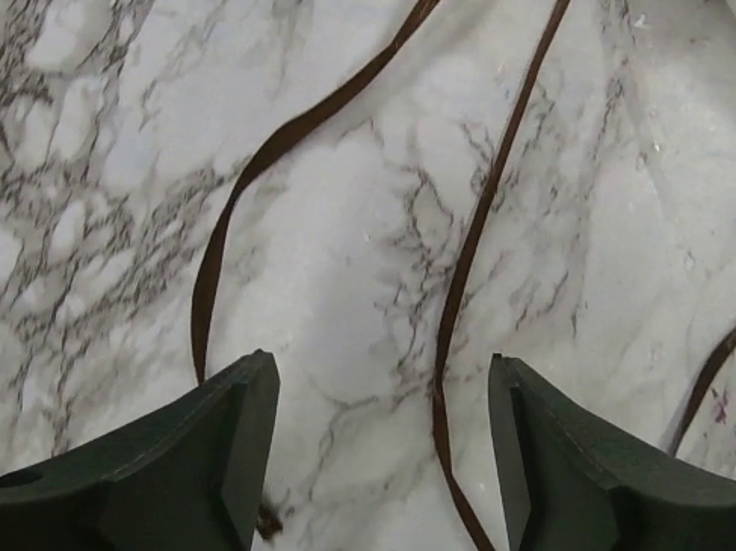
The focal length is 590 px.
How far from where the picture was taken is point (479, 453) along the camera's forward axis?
22.9cm

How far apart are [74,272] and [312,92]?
11.5 centimetres

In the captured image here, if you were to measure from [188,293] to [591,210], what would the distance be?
0.159 meters

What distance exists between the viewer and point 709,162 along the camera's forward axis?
0.221 meters

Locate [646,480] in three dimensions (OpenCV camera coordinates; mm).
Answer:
(34, 26, 70)

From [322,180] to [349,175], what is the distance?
0.41 inches

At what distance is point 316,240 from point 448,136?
6.4 cm

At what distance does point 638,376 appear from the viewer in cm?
22.5

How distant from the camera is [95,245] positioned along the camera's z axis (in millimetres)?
236

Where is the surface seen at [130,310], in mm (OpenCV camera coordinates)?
(-92, 14, 236)

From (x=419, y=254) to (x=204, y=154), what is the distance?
90 millimetres

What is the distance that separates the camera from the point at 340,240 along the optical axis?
9.06 inches

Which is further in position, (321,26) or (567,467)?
(321,26)

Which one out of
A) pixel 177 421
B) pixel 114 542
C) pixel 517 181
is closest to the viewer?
pixel 114 542

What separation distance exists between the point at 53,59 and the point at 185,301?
0.104 m

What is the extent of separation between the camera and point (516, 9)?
223 mm

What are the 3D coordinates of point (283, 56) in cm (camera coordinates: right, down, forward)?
(-3.2, -8.3, 22.9)

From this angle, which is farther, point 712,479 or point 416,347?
point 416,347

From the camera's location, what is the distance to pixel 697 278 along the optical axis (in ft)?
0.729

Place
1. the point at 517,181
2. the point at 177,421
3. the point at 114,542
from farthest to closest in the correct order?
the point at 517,181
the point at 177,421
the point at 114,542

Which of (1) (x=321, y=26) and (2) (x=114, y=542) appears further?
(1) (x=321, y=26)

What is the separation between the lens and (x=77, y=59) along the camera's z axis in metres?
0.234

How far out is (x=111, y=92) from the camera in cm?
23.4
